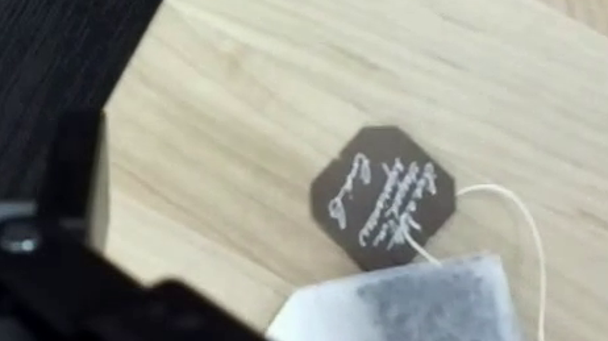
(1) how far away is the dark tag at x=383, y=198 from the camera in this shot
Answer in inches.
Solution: The dark tag at x=383, y=198 has a depth from the camera of 8.5 in.
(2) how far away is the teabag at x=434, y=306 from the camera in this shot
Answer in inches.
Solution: The teabag at x=434, y=306 has a depth from the camera of 8.1 in.
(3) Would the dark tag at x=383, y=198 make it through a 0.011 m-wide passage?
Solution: no
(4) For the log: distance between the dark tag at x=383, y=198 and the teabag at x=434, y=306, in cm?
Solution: The dark tag at x=383, y=198 and the teabag at x=434, y=306 are 2.5 cm apart.
